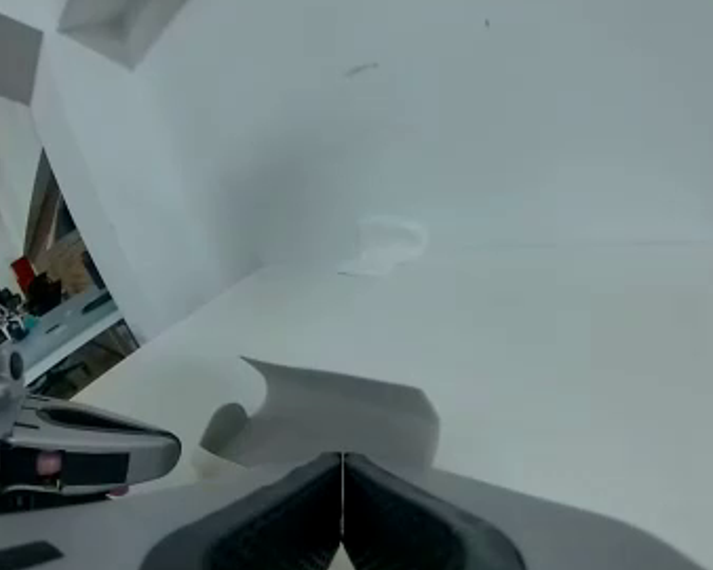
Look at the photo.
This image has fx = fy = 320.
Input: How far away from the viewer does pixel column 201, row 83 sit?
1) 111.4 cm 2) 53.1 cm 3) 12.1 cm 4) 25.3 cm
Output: 2
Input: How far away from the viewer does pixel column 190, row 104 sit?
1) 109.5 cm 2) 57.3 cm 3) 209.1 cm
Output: 2
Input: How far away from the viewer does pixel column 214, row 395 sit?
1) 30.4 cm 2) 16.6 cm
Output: 1
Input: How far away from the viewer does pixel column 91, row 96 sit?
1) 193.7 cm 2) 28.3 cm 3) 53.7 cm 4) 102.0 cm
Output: 3
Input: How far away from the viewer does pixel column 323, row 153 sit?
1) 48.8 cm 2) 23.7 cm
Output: 1
